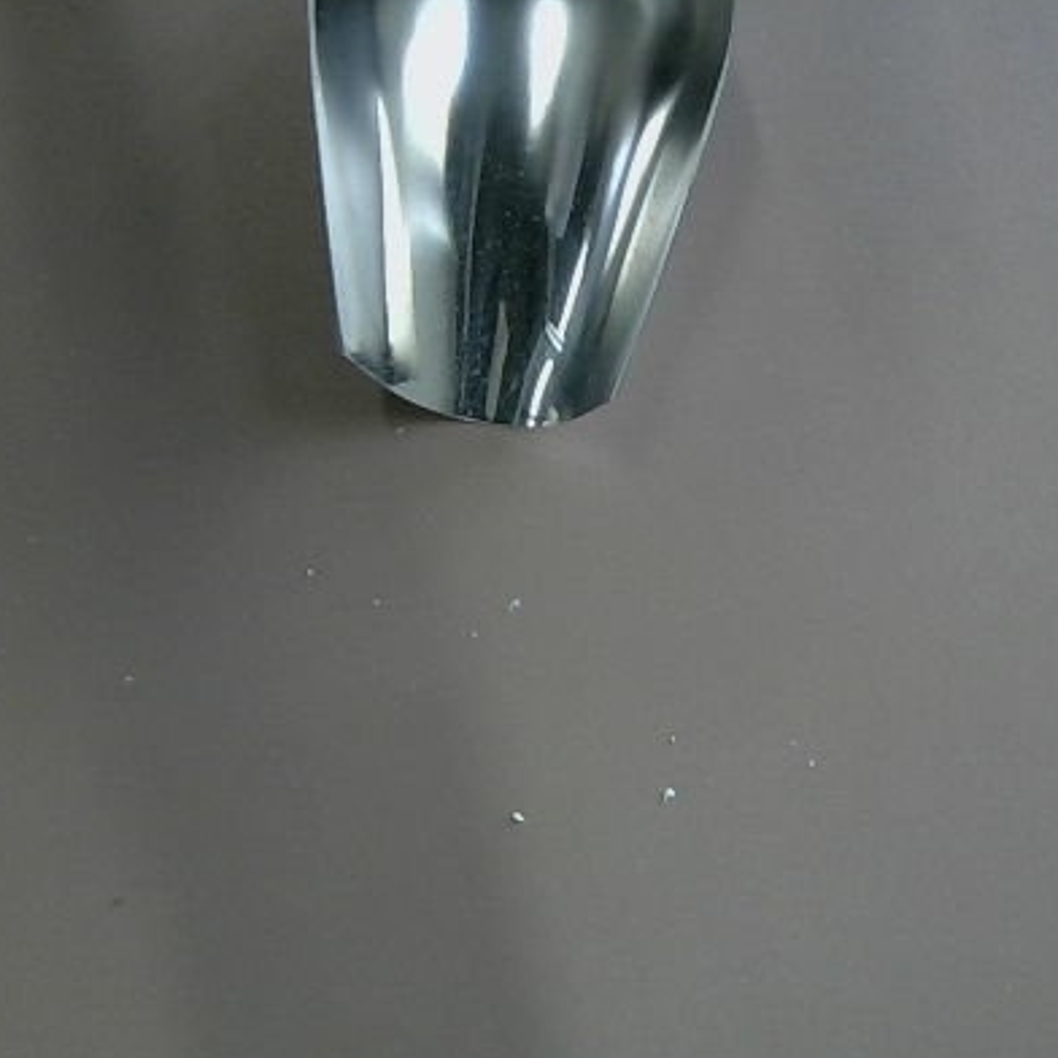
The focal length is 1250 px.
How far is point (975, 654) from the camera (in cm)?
32.5
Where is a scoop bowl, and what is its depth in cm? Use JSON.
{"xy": [519, 95], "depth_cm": 29.9}
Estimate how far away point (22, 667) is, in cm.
32.2
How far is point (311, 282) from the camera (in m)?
0.322
